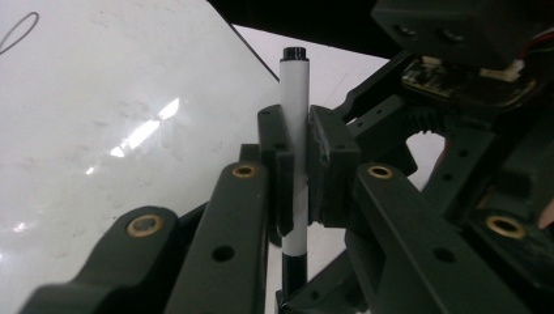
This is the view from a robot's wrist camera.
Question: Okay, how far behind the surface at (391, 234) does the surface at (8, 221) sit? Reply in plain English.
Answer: The front-to-back separation from the surface at (391, 234) back to the surface at (8, 221) is 8.1 centimetres.

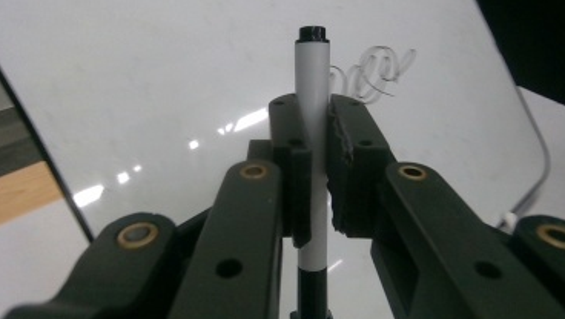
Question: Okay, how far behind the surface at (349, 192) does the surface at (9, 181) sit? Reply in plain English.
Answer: The front-to-back separation from the surface at (349, 192) back to the surface at (9, 181) is 30.2 centimetres.

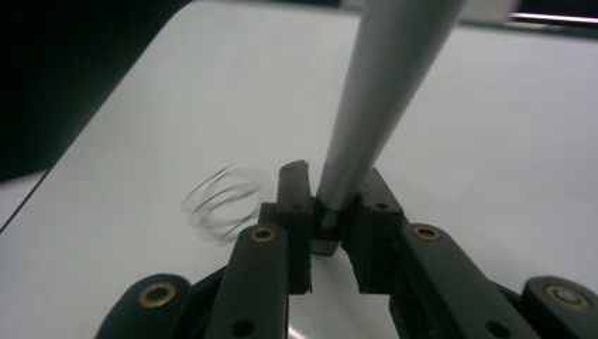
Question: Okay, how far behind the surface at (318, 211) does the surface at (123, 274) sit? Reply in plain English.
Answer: The front-to-back separation from the surface at (318, 211) back to the surface at (123, 274) is 6.5 centimetres.

